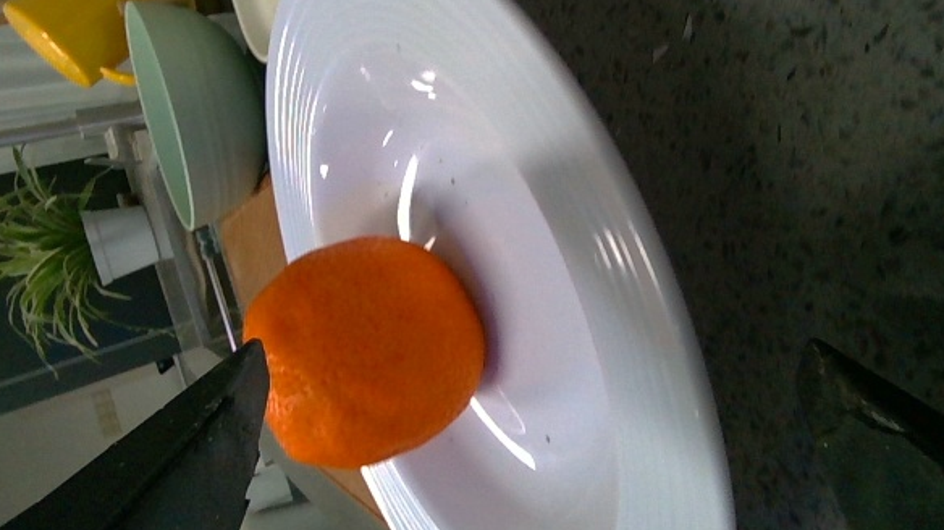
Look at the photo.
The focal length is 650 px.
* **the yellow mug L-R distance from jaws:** 10.4 inches to the left
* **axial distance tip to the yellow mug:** 13.4 inches
